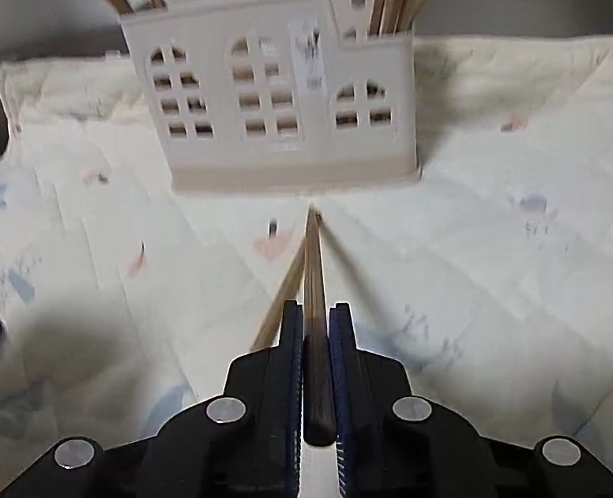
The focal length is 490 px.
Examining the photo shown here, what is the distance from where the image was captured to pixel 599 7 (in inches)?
12.98

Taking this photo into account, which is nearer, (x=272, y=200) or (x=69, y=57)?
(x=272, y=200)

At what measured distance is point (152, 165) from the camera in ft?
1.340

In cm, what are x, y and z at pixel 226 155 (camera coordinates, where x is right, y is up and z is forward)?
(-5.7, 6.6, 33.9)

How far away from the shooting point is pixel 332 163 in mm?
330

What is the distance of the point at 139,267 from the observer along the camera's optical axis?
0.309 meters

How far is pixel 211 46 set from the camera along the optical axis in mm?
282

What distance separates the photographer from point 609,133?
341 mm

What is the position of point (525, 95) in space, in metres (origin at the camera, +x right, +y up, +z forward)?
(0.189, 0.128, 0.372)

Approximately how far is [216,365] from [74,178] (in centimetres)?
27.0

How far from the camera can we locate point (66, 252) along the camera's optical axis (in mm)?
332

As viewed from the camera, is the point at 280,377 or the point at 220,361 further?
the point at 220,361

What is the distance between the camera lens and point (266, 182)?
0.347 m

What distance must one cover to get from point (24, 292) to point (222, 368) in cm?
17.1

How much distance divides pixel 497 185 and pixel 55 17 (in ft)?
1.554

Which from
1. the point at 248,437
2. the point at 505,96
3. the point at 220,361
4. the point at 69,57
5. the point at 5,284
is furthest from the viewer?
the point at 69,57

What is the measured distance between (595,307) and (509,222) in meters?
0.083

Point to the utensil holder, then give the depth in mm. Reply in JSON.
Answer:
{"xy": [280, 101], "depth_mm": 303}
